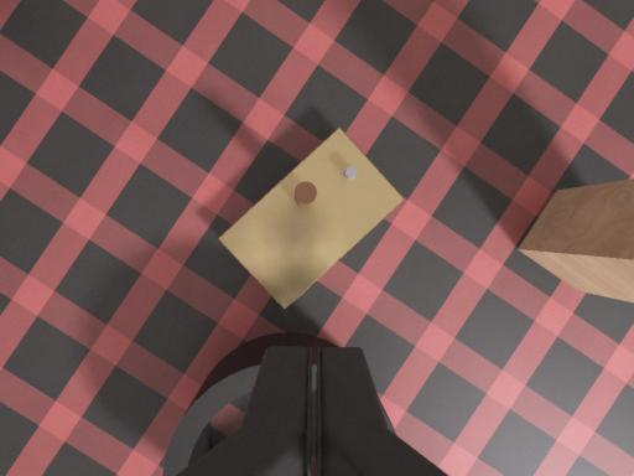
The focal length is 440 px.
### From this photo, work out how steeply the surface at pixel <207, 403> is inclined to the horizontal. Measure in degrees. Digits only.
1

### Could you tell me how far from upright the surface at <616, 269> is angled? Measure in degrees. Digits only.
0

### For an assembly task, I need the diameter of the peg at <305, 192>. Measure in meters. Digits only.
0.009

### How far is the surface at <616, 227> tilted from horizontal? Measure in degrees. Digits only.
90

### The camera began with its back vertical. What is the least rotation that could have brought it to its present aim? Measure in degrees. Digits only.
87

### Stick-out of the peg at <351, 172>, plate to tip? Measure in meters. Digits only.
0.008

